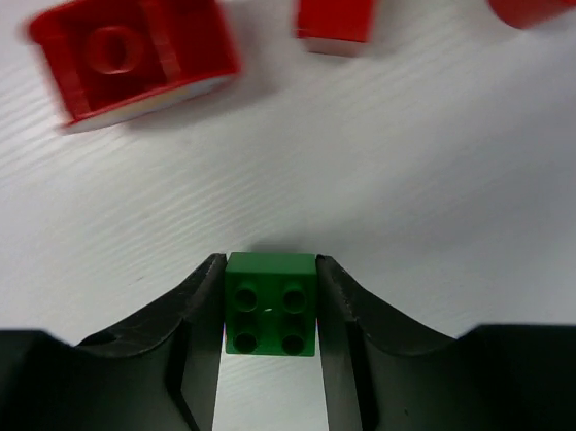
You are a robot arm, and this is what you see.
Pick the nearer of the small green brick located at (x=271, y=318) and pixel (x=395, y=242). small green brick located at (x=271, y=318)
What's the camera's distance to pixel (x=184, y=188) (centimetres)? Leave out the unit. 16.2
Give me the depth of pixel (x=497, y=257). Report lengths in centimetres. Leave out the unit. 16.5
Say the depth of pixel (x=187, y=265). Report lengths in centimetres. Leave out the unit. 16.9
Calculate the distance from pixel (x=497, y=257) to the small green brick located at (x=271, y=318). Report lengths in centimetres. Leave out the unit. 9.5
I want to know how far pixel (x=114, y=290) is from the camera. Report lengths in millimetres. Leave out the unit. 173
